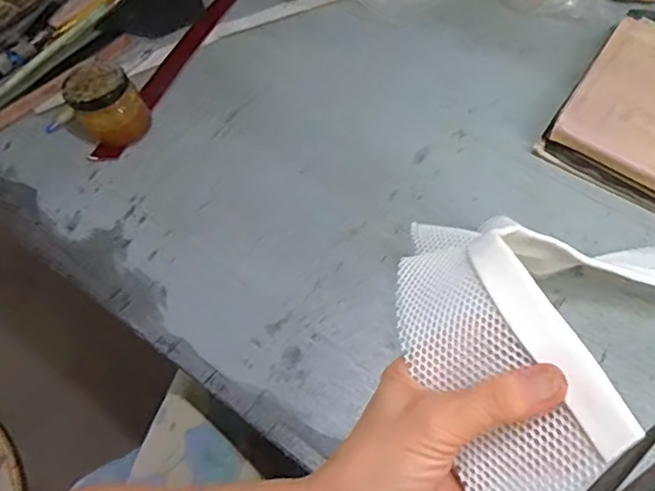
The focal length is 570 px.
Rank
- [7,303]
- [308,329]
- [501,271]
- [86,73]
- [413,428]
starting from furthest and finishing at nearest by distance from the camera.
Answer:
[7,303] > [86,73] > [308,329] > [501,271] > [413,428]

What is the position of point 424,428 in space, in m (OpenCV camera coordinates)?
(0.044, 0.083, 0.254)

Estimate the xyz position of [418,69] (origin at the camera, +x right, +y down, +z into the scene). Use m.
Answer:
(0.099, -0.190, 0.598)

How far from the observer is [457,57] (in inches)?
23.53

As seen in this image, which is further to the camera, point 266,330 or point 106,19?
point 106,19

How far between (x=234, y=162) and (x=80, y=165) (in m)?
0.157

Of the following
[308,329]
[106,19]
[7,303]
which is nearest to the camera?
[308,329]

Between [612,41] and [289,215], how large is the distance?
0.362 m

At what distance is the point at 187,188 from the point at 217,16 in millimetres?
237

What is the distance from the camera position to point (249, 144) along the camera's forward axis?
0.581m

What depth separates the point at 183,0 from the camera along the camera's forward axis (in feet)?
2.223

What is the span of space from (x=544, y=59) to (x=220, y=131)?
0.349 meters

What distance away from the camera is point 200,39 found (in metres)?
0.661

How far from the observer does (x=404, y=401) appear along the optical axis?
27.0 cm

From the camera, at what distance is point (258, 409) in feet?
1.531

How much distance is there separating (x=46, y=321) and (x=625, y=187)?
135.2 cm

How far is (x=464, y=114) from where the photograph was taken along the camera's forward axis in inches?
22.24

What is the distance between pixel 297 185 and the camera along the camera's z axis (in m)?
0.556

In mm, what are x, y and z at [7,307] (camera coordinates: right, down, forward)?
(-756, 146, 1461)

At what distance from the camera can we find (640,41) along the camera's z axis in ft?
1.707

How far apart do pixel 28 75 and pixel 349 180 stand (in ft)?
1.248

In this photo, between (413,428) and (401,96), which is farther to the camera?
(401,96)
